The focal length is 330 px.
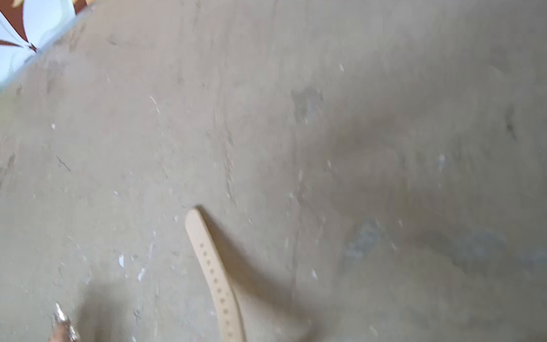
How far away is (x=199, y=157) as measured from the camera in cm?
20.1

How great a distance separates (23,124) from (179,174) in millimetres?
246

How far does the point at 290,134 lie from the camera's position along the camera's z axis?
0.176m

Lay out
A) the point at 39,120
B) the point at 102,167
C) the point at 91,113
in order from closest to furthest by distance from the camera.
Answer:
the point at 102,167
the point at 91,113
the point at 39,120

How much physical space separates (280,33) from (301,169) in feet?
0.251

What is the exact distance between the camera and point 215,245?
181 mm

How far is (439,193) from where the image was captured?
0.139 metres

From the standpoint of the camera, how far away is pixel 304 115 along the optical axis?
0.574 feet

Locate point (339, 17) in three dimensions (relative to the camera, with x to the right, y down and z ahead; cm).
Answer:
(3.2, -7.2, 17.9)

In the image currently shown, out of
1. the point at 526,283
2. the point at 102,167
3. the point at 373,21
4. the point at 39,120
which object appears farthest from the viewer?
the point at 39,120

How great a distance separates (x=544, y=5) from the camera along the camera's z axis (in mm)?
140

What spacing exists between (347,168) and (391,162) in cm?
1.8

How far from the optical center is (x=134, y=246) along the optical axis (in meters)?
0.210

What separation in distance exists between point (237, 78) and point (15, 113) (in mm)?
301

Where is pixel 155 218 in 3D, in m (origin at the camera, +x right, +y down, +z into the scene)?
(-0.077, 0.029, 0.206)

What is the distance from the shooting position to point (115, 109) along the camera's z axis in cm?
25.4

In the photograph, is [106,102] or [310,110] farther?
[106,102]

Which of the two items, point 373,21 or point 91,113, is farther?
point 91,113

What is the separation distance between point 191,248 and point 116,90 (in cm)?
14.8

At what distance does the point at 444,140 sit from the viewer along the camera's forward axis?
0.143 meters

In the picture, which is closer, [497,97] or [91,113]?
[497,97]

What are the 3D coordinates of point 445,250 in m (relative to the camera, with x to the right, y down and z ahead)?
(0.064, 0.028, 0.134)

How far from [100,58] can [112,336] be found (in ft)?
0.700
